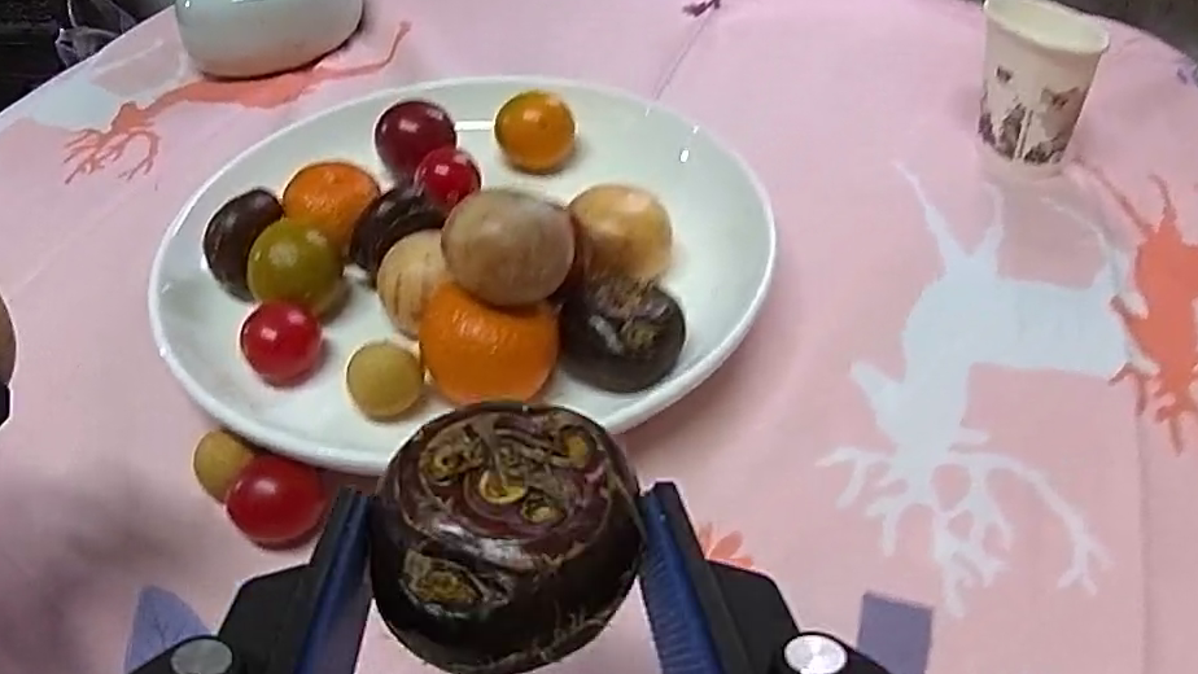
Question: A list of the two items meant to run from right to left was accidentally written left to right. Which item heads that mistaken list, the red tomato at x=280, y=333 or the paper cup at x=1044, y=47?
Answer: the red tomato

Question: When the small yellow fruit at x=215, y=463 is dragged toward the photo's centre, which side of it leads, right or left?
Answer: right

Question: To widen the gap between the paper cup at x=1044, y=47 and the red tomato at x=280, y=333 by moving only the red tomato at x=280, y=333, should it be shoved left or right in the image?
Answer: left

